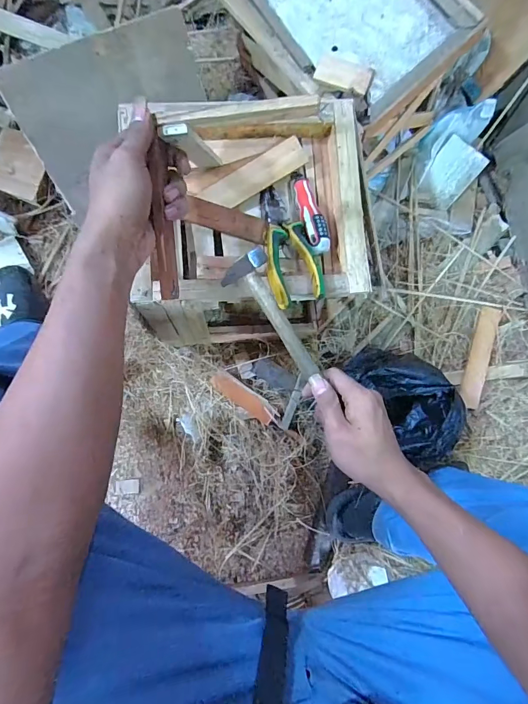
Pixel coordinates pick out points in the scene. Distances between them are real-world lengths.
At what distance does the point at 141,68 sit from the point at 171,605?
0.696m

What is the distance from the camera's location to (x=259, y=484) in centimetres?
68.1

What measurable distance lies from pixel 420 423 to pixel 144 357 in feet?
1.616

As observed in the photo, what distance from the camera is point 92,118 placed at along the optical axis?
61.2 centimetres

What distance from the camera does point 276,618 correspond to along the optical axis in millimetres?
365

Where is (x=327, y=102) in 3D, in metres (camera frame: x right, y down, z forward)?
(0.080, -0.313, 0.482)

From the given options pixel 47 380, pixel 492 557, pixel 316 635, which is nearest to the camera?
pixel 47 380

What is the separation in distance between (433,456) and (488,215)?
519mm

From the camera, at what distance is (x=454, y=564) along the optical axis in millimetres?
328

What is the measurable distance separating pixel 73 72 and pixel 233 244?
0.385 metres

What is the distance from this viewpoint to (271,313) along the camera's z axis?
0.381 meters

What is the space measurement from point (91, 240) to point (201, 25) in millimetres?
784

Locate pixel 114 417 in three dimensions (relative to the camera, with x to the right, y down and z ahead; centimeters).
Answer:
(-11.8, 5.2, 30.4)

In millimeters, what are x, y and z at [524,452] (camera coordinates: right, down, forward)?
(479, 186, 707)

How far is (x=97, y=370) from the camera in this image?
288mm

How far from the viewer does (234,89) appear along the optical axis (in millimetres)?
798

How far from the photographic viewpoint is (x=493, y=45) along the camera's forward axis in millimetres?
734

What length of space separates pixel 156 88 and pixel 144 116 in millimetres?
340

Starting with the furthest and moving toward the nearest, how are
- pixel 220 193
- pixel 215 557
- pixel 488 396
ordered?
pixel 488 396 > pixel 215 557 > pixel 220 193

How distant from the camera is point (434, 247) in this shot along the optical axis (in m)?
0.763

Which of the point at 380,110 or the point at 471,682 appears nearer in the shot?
the point at 471,682

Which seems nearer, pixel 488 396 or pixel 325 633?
pixel 325 633
